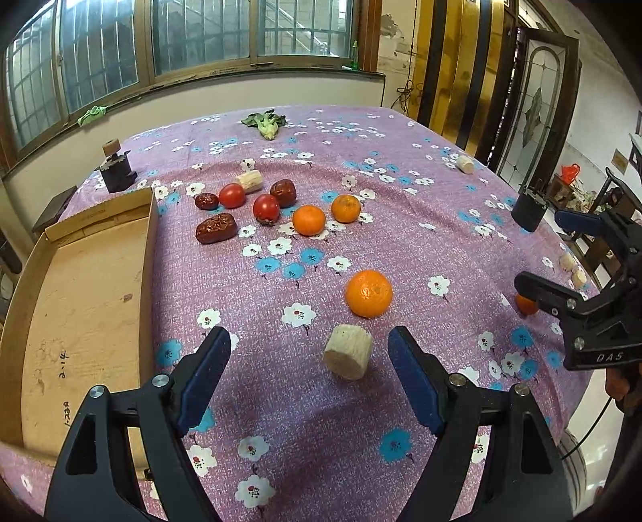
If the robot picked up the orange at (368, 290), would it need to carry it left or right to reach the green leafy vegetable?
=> left
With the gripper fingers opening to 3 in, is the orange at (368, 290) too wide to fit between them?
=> no
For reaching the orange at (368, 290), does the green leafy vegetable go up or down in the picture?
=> down
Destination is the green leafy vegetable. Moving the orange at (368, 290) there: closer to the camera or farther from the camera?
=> farther
